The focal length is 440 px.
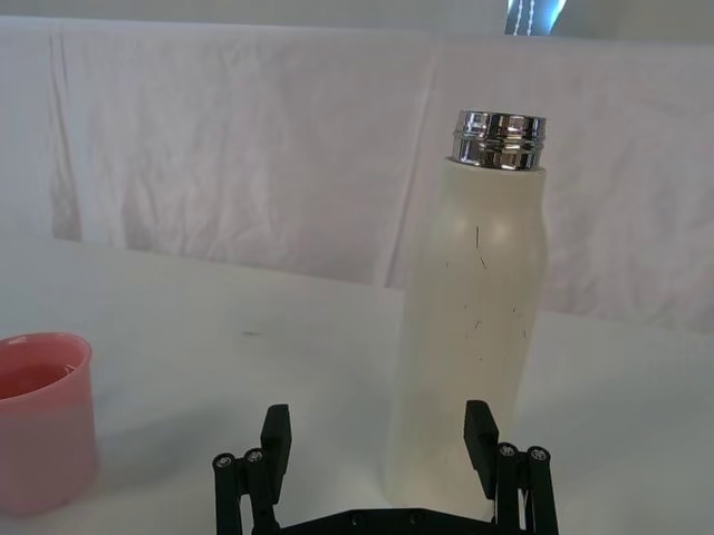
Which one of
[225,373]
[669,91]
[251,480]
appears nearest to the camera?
[251,480]

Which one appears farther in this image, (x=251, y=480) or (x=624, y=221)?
(x=624, y=221)

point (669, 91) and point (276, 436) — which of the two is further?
point (669, 91)

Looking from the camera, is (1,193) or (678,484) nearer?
(678,484)

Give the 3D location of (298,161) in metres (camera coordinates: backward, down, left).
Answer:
(-0.605, -0.156, 0.086)

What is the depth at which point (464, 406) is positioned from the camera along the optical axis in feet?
0.69

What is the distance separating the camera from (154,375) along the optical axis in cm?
37.3

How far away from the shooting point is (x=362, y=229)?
2.031ft

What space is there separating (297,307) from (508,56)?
381 millimetres

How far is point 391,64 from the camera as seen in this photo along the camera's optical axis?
53.7 cm

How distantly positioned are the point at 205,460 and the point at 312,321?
0.681 feet

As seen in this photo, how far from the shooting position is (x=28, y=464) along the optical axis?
230mm

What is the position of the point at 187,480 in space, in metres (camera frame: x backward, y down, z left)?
(-0.274, 0.130, 0.108)

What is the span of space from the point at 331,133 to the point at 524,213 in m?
0.44

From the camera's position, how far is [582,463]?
30.7 cm

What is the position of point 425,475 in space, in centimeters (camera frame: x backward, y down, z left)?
(-23.3, 10.7, -3.5)

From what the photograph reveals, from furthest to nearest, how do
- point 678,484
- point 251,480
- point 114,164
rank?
point 114,164, point 678,484, point 251,480

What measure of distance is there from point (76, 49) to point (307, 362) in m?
0.58

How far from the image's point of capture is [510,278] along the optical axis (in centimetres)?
18.8

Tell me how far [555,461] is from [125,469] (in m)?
0.29

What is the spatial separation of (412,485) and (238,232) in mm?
506

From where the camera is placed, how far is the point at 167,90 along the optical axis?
0.61m

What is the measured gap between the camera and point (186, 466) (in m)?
0.28
